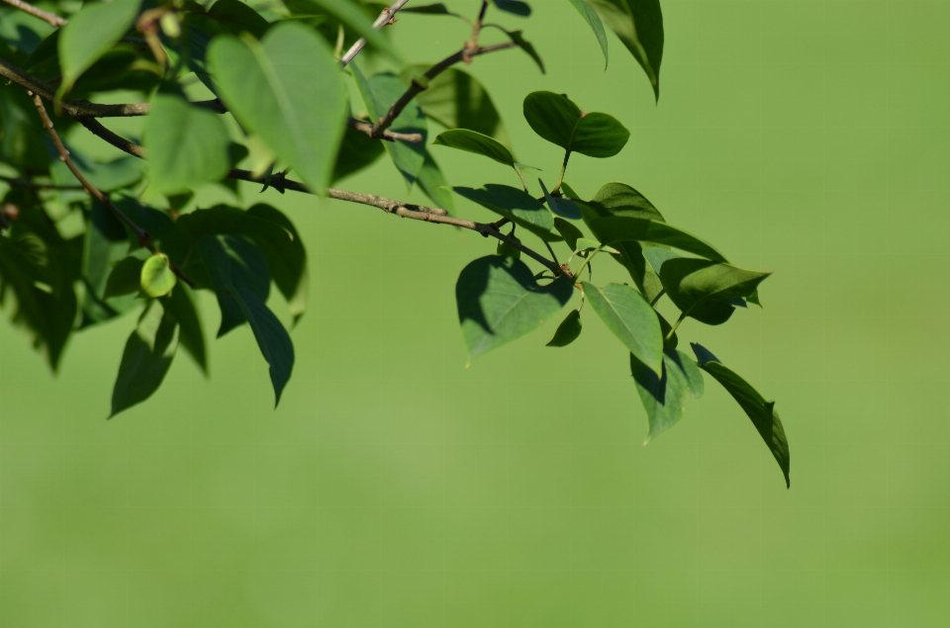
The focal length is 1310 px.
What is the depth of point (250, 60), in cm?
37.4
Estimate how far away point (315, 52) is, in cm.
37.6
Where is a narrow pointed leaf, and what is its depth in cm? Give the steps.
Location: (750, 407)
Edge pixels: (695, 342), (791, 485)
Apparent size = √((791 - 695)² + (485 - 342)²) = 172 px
Physical size ≈ 6.4 cm
Depth = focal length × physical size / apparent size = 1310 × 6.4 / 172 = 48.7 cm
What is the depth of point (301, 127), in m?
0.360
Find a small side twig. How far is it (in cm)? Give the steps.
Location: (93, 189)
Edge pixels: (28, 92), (192, 286)
Apparent size = √((192 - 28)² + (286 - 92)²) = 254 px
Physical size ≈ 11.0 cm
Depth = focal length × physical size / apparent size = 1310 × 11.0 / 254 = 56.7 cm
